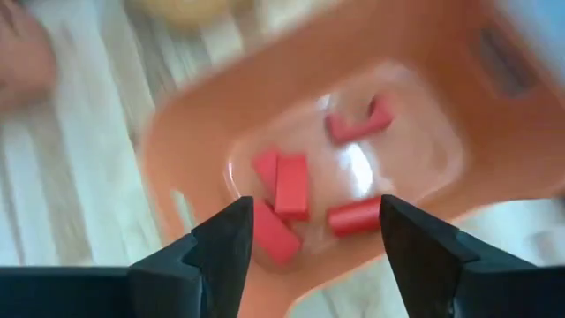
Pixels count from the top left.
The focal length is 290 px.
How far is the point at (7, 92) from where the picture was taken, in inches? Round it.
about 13 inches
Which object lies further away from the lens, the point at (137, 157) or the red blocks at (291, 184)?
the point at (137, 157)
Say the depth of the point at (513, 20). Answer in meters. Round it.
about 0.19 meters
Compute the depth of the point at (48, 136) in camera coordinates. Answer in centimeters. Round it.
about 36 centimeters
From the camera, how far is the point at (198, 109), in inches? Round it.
about 9 inches
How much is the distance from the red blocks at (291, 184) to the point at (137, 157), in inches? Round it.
about 8 inches
